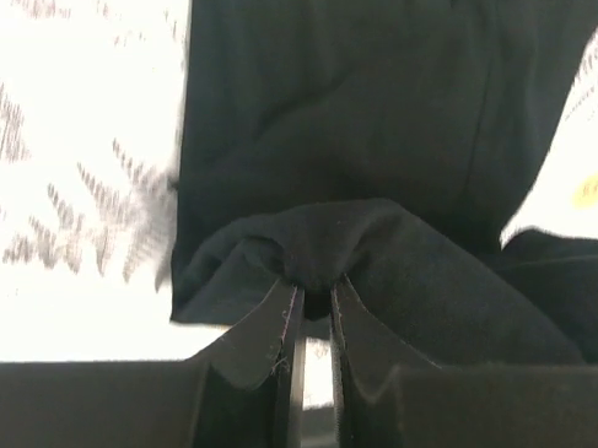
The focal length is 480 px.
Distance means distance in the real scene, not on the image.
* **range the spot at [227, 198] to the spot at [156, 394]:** 8.6 in
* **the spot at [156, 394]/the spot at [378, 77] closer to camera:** the spot at [156, 394]
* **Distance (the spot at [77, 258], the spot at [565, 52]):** 11.7 in
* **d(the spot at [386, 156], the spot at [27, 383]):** 9.8 in
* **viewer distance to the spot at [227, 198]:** 9.8 in
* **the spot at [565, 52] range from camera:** 10.7 in
